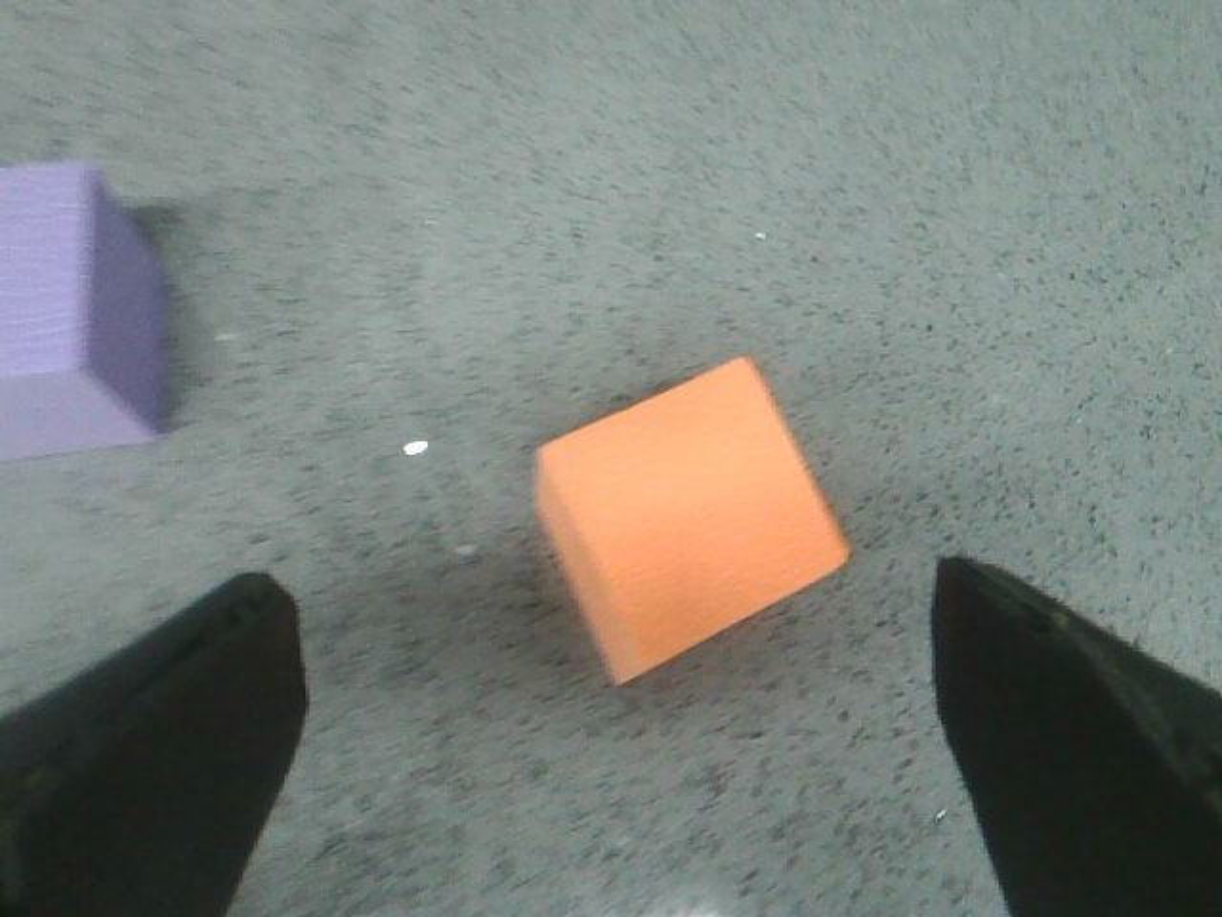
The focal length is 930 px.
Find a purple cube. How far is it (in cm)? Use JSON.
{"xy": [67, 308], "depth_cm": 23.1}
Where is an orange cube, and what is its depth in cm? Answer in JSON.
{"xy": [688, 512], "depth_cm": 22.9}
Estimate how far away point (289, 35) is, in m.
0.337
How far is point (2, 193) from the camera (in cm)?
24.0
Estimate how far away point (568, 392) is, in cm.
30.2
